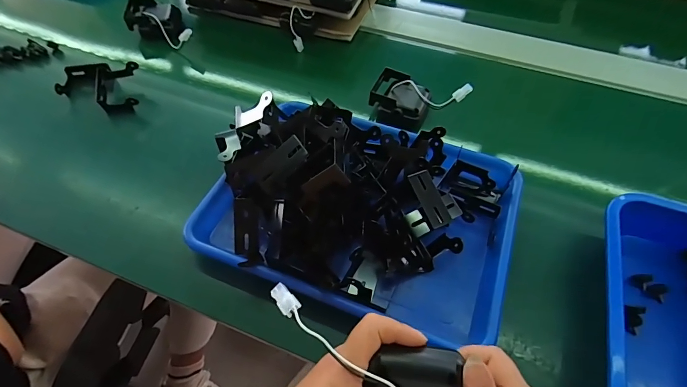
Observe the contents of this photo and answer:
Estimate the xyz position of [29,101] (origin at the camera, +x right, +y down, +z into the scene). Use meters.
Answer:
(-0.485, -0.141, 0.568)

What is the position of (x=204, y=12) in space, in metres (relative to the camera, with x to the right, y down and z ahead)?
(-0.282, -0.365, 0.749)

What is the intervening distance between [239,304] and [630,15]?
1057 millimetres

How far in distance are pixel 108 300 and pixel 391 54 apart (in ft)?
4.21

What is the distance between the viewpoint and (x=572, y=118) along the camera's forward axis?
4.240 ft

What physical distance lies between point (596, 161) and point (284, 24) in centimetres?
115.4

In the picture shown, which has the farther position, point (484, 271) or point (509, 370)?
point (484, 271)

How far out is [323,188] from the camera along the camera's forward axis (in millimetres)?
332

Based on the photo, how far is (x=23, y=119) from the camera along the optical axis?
21.12 inches

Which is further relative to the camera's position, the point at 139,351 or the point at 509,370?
the point at 139,351

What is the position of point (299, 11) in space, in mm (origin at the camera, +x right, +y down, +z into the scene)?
(-74, -303, 617)

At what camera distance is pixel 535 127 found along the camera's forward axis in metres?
1.44

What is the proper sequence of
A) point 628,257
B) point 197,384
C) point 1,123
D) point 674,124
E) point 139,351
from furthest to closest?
point 674,124 > point 197,384 > point 139,351 > point 1,123 > point 628,257

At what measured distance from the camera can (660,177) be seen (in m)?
1.06

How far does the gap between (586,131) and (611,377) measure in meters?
1.20

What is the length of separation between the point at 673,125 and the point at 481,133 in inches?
28.78

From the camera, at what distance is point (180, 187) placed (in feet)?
1.51

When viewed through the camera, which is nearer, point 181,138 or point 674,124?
point 181,138

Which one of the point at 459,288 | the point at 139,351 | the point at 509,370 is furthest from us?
the point at 139,351

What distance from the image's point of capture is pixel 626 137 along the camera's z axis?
3.728 feet

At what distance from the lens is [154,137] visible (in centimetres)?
52.0

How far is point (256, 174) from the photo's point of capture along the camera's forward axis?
386 millimetres

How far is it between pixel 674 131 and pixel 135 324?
54.23 inches
